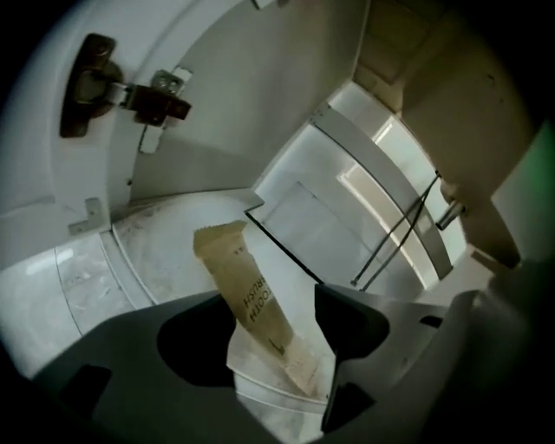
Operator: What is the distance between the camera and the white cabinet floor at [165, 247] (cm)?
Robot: 11.8
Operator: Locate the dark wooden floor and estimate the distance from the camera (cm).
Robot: Dark wooden floor not found
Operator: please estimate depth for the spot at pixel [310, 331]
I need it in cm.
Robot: 16.0
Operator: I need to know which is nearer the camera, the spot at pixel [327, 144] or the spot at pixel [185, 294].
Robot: spot at pixel [185, 294]
